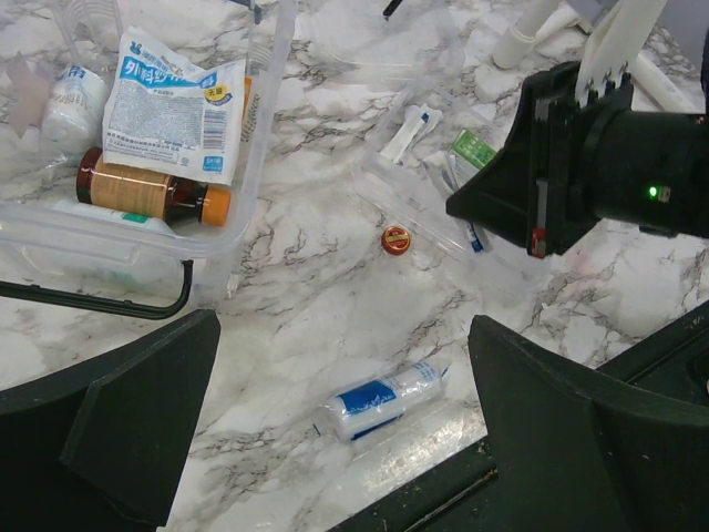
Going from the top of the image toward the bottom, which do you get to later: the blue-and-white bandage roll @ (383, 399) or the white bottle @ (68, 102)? The blue-and-white bandage roll
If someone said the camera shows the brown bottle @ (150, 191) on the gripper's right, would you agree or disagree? Disagree
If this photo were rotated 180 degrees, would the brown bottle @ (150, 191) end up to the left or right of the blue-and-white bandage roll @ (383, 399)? Right
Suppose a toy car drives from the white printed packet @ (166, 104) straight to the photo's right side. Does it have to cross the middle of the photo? Yes
